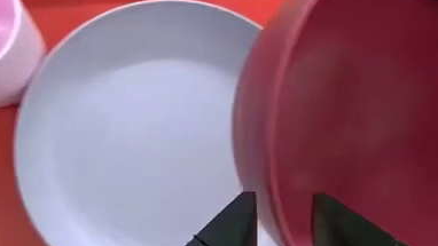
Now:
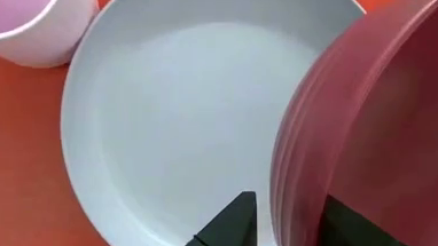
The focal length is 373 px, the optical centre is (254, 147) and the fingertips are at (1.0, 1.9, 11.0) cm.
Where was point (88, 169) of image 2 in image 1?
[45, 200]
